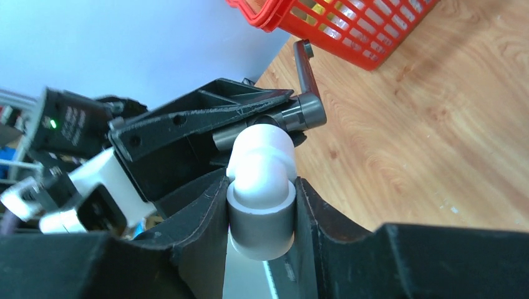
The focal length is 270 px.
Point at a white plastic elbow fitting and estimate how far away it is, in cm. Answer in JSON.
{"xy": [261, 172], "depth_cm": 12.3}
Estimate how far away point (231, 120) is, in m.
0.187
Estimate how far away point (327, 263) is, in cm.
6.2
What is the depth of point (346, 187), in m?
0.436
